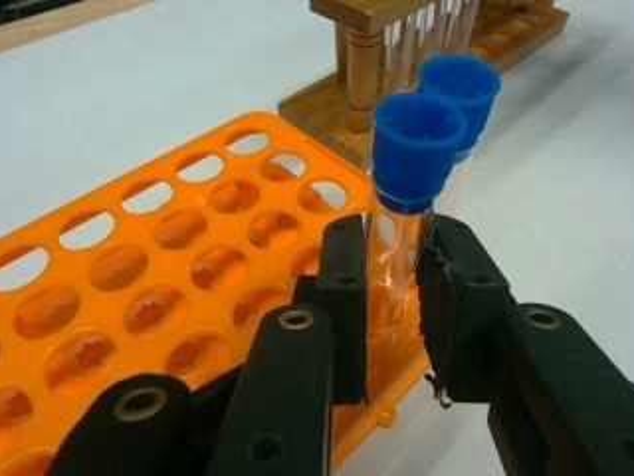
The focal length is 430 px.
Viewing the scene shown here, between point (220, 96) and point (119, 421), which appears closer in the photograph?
point (119, 421)

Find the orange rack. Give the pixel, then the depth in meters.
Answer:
(131, 298), 0.133 meters

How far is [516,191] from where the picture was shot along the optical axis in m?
0.22

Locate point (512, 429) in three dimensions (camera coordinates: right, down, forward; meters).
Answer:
(0.031, 0.030, 0.066)

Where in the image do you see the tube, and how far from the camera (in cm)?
[399, 238], 8.3 cm

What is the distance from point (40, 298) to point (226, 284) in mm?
55

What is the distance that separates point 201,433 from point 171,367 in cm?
6.0

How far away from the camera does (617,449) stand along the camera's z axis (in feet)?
0.15

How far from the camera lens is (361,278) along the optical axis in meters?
0.08

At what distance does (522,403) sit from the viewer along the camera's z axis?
64mm

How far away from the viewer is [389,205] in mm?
77

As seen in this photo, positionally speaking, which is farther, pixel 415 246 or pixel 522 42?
pixel 522 42

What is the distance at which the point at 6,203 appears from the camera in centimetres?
23.2

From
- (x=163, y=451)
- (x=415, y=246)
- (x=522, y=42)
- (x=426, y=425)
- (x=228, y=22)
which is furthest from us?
(x=228, y=22)

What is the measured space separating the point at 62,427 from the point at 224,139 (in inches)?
4.51

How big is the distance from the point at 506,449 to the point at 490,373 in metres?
0.01

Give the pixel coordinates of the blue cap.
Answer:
[419, 139]

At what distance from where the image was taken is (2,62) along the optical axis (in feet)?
1.06

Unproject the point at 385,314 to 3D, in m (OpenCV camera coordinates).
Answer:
(0.016, 0.018, 0.100)

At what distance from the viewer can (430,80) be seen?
0.273ft
